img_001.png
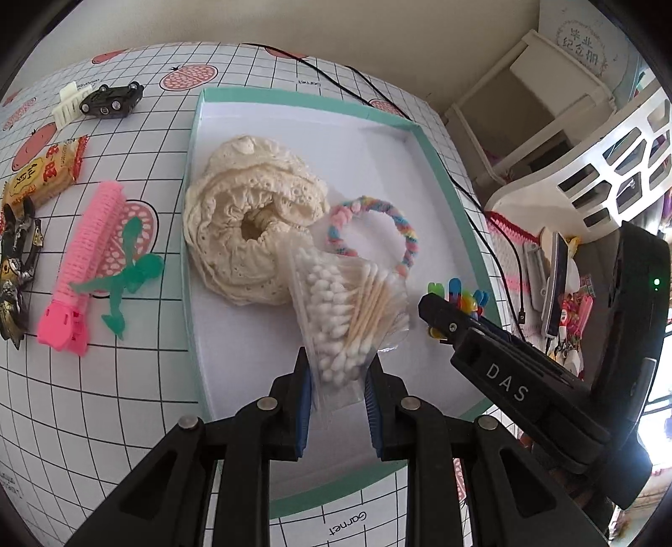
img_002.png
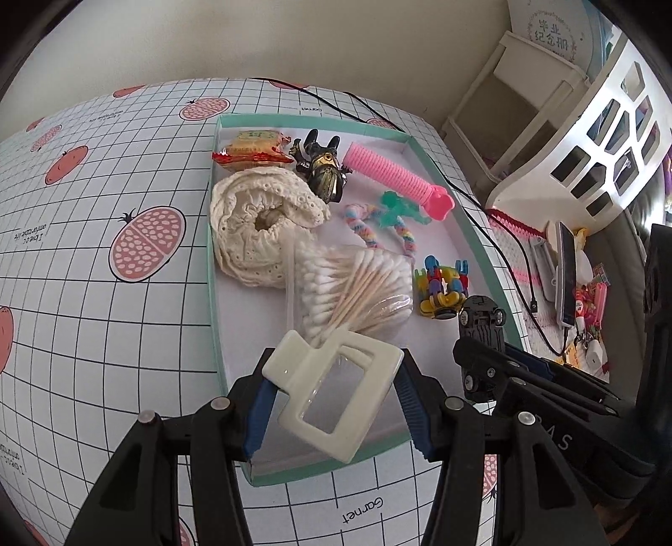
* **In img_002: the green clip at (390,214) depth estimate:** 0.209 m
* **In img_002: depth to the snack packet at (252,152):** 0.152 m
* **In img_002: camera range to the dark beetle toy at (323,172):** 0.169 m
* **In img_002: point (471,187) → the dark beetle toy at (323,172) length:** 0.369 m
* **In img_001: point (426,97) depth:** 0.405 m
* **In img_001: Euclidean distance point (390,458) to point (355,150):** 0.242 m
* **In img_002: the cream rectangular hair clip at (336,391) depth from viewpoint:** 0.153 m
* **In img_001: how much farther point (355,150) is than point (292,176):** 0.100 m
